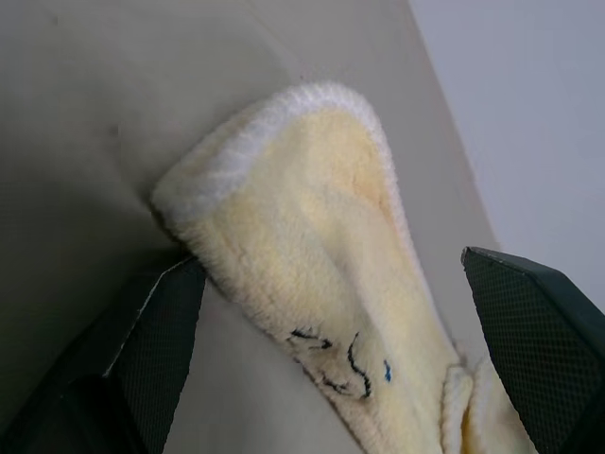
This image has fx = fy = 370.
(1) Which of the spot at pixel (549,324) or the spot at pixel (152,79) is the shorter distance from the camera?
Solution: spot at pixel (549,324)
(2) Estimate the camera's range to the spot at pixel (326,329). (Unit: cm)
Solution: 11
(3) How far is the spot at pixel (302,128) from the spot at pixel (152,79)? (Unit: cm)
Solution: 4
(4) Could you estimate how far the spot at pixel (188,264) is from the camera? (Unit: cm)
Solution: 8
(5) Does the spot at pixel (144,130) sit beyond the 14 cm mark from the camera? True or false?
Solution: False.
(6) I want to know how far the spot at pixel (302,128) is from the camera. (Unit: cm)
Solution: 12
